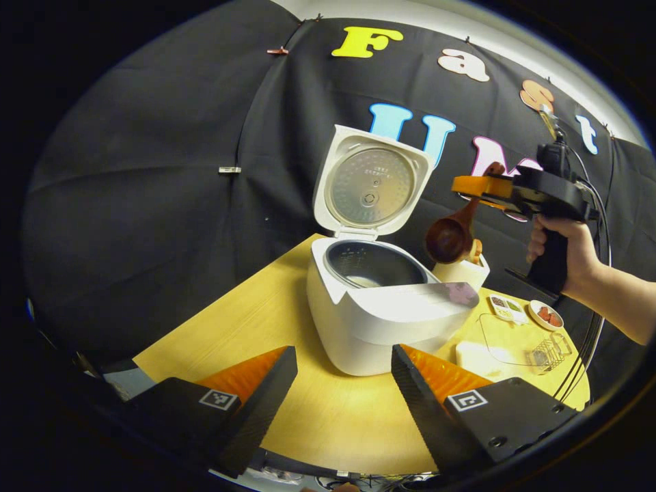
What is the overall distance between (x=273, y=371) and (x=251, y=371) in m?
0.014

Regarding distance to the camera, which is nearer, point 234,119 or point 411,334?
point 411,334

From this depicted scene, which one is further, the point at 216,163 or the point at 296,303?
the point at 216,163

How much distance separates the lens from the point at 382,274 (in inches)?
19.93

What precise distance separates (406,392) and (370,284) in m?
0.424

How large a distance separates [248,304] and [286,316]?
0.090 metres

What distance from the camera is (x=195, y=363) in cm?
26.0

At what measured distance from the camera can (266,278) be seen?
1.785 ft

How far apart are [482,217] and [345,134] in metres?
0.677

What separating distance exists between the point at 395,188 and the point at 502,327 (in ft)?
1.867

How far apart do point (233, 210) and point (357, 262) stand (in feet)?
2.221

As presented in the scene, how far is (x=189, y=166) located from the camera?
630 mm

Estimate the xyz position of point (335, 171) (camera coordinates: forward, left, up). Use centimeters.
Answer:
(40.4, -1.4, 16.6)

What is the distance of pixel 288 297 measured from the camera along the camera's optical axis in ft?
1.604

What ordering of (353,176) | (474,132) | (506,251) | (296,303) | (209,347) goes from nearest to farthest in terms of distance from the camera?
1. (209,347)
2. (353,176)
3. (296,303)
4. (474,132)
5. (506,251)

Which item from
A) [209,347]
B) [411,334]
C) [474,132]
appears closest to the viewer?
[411,334]

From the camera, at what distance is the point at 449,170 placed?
683 mm

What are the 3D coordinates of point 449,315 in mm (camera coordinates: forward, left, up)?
(233, -153, -100)

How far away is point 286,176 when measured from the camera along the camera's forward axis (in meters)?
0.859

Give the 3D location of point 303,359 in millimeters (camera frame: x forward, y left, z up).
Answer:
(331, 47, -222)

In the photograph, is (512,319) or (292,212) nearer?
(512,319)

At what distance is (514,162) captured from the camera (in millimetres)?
560

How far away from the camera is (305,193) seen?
870 millimetres
